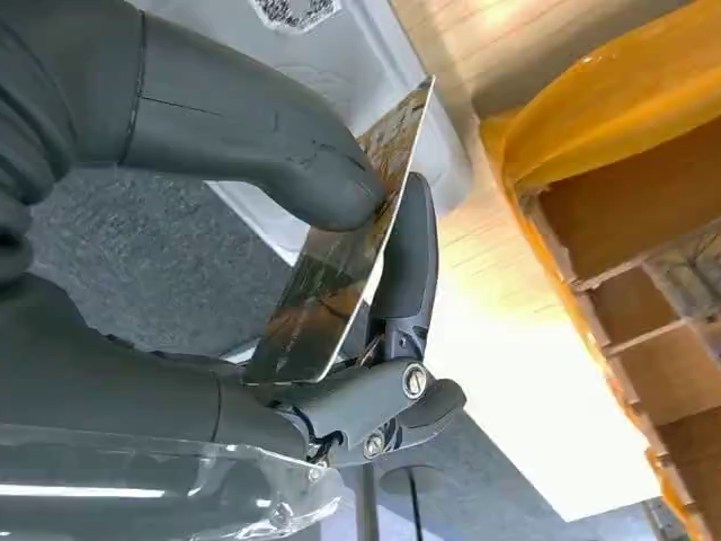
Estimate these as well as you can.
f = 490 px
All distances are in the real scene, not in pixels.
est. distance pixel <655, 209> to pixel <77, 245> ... 1248 mm
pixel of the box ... <696, 259>
